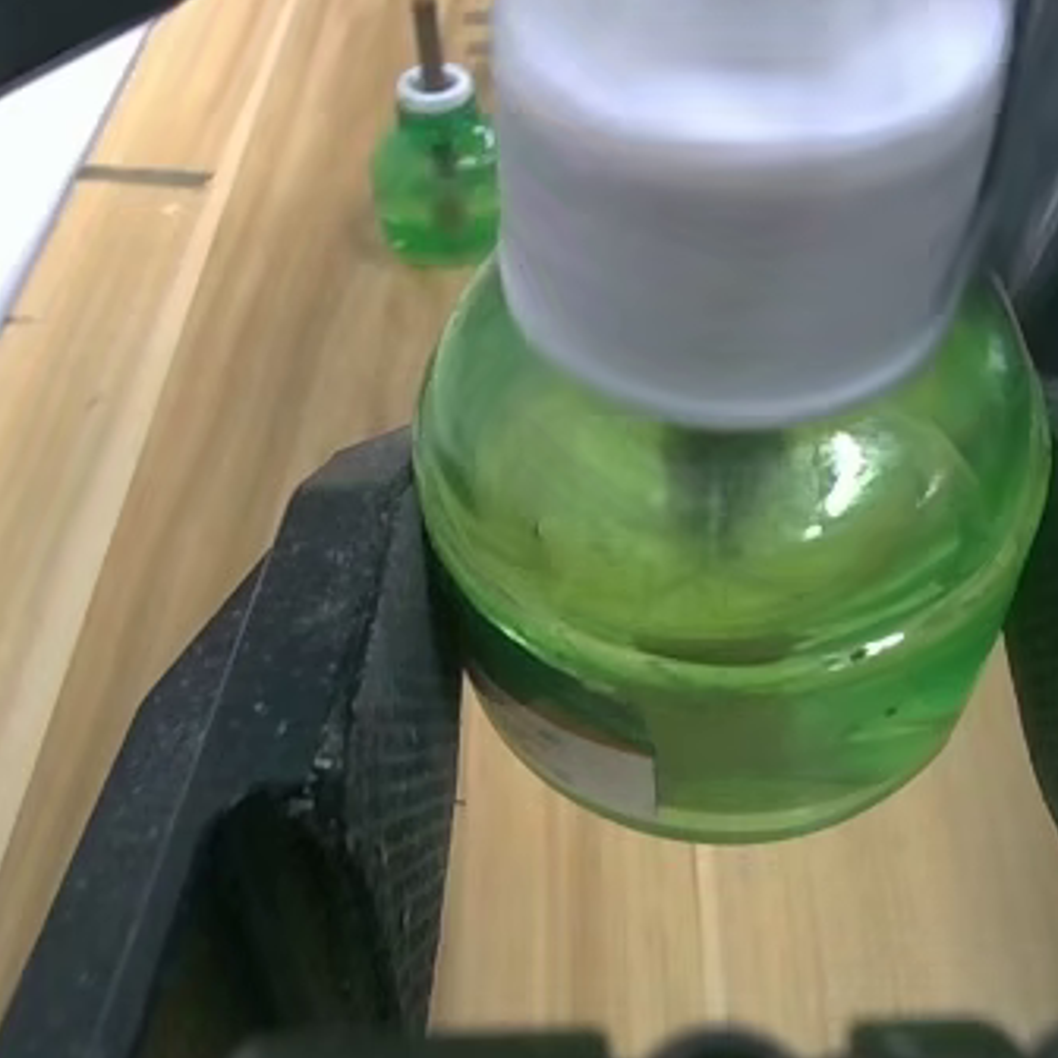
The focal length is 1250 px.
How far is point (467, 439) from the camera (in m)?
0.074
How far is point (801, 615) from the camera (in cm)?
6.9
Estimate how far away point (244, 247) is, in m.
0.387
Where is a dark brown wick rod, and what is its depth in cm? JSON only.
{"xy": [432, 80], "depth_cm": 35.5}
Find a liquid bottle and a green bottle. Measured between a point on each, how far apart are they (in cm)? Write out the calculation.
Liquid bottle: at (735, 429), depth ~ 6.4 cm
Green bottle: at (735, 631), depth ~ 6.9 cm
Gap across the image ~ 1.2 cm
Depth gap = 6.9 - 6.4 = 0.5 cm
Distance = sqrt(gap across the image**2 + depth gap**2) = sqrt(1.2**2 + 0.5**2) = 1.3 cm
